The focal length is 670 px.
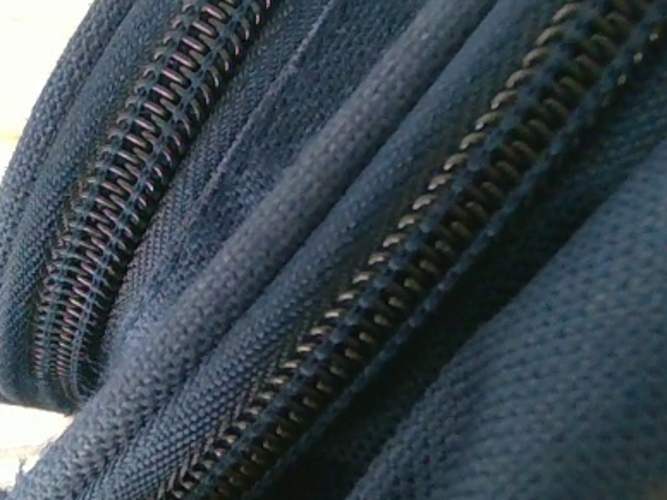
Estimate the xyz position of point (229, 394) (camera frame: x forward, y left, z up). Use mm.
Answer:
(59, 9, -13)

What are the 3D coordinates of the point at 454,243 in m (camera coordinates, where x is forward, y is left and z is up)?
(0.056, -0.010, 0.000)

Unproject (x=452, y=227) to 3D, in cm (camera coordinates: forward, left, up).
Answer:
(5.6, -1.0, 0.2)

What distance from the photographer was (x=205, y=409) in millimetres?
59

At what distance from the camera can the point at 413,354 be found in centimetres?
5.8

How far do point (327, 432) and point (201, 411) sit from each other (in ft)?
0.038

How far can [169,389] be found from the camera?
6.0 centimetres

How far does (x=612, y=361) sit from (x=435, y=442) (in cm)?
1.4

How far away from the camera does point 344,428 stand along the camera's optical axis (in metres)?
0.059

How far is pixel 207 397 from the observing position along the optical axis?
5.9 cm

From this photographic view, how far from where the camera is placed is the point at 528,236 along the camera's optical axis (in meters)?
0.057

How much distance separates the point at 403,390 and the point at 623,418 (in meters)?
0.019

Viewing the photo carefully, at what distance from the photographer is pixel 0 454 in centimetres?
58.7

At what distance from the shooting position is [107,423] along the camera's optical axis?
2.37 inches

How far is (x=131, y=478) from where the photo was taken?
6.0cm
